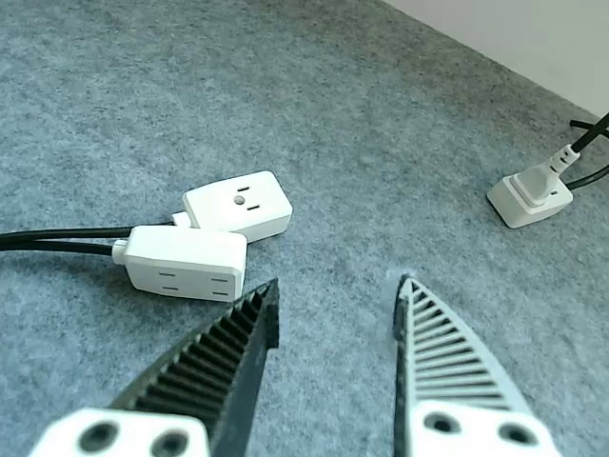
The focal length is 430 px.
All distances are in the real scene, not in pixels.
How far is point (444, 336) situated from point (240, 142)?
0.620 feet

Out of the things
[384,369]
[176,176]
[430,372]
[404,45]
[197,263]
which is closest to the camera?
[430,372]

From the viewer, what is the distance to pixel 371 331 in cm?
21.2

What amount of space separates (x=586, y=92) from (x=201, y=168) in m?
0.350

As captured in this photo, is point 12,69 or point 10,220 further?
point 12,69

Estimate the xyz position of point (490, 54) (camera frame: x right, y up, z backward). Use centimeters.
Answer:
(17.1, 16.1, -39.8)

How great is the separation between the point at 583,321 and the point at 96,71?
0.326m

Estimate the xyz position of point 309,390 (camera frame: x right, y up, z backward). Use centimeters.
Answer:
(0.2, -7.1, -18.9)

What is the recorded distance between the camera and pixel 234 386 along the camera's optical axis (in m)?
0.091

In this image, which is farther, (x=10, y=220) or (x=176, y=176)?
(x=176, y=176)

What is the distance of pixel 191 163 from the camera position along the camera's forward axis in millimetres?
242

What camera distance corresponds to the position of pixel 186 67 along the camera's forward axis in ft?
0.935

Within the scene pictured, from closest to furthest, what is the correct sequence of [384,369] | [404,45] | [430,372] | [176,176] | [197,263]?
[430,372], [197,263], [384,369], [176,176], [404,45]

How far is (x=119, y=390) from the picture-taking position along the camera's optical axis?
0.564 feet

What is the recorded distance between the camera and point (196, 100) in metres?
0.270

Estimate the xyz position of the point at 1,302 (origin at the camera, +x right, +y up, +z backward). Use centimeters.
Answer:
(-12.6, -3.0, -17.8)

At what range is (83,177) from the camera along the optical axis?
220mm

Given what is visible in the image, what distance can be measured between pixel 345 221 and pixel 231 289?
0.086m

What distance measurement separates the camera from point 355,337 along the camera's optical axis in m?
0.208

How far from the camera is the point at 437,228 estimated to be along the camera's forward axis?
261 millimetres

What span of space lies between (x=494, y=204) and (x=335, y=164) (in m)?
0.108

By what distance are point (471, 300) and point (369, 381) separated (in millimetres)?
80
